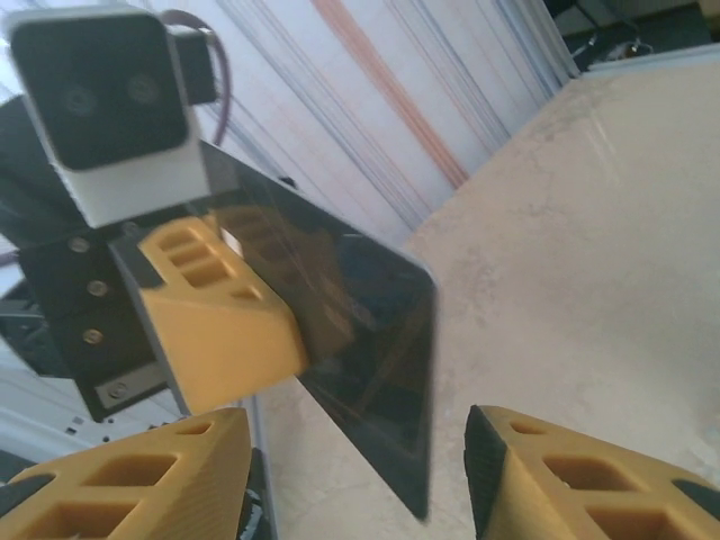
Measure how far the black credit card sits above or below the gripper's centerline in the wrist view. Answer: That's 0.036 m up, gripper frame.
